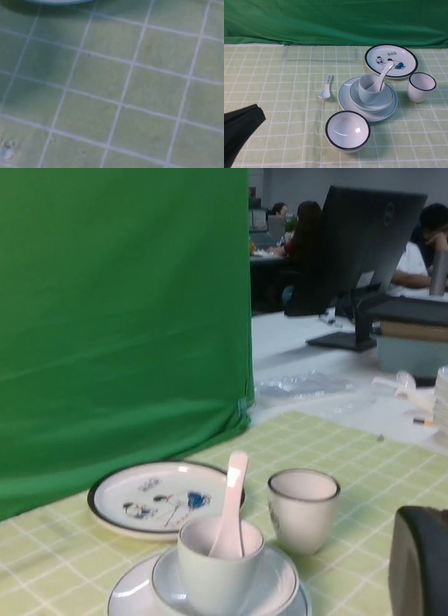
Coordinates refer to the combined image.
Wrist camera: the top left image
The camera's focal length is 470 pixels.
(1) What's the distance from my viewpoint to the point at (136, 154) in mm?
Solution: 381 mm
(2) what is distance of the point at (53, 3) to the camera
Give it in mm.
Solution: 417 mm
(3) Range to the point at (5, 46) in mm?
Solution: 418 mm
